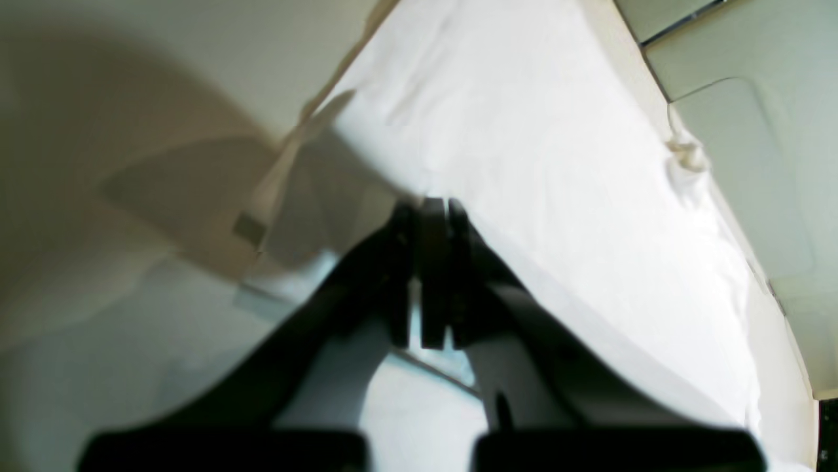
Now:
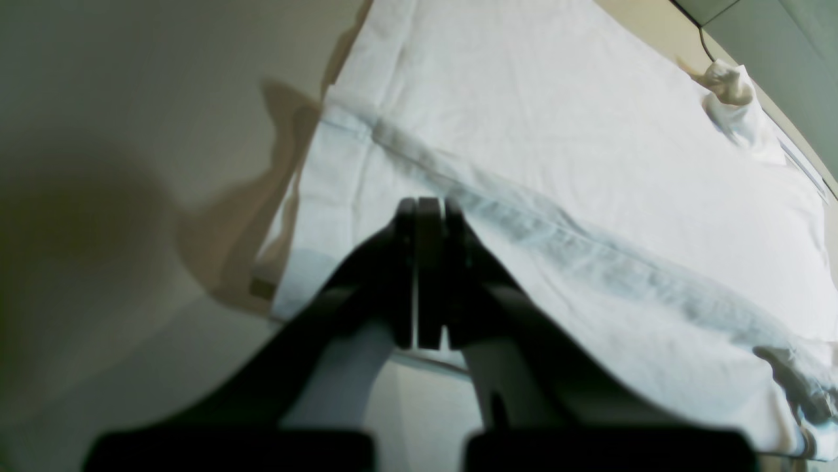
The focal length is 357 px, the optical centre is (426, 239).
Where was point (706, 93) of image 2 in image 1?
[668, 156]
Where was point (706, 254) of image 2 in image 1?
[655, 288]
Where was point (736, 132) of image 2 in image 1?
[686, 195]
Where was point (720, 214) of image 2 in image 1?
[669, 258]
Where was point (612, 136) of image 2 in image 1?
[598, 164]
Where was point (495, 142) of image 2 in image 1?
[507, 135]
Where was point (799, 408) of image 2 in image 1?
hidden
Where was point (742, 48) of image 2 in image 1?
[698, 130]
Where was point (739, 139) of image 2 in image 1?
[687, 202]
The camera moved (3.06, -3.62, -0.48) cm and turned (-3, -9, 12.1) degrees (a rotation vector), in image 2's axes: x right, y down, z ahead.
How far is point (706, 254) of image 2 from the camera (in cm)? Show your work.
In image 1: (655, 288)
Lens distortion: small
Corrected for the turn = (655, 288) rotated by (3, 9, -12.1) degrees = (747, 213)
Disparity in x = 747 − 706 = 41 px
Pixels from centre = 747 − 426 = 321 px
Depth = (focal length × move right − pixels from centre × move ahead) / disparity = (357 × 3.06 − 321 × (-0.48)) / 41 = (1092.42 − (-154.08)) / 41 = 1246.5 / 41 = 30.4 cm
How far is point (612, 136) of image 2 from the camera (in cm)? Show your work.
In image 1: (598, 164)
Lens distortion: small
Corrected for the turn = (598, 164) rotated by (3, 9, -12.1) degrees = (652, 92)
Disparity in y = 92 − 136 = -44 px
Pixels from centre = 92 − 239 = -147 px
Depth = (focal length × move down − pixels from centre × move ahead) / disparity = (357 × (-3.62) − (-147) × (-0.48)) / (-44) = (-1292.34 − 70.56) / (-44) = -1362.9 / (-44) = 31.0 cm
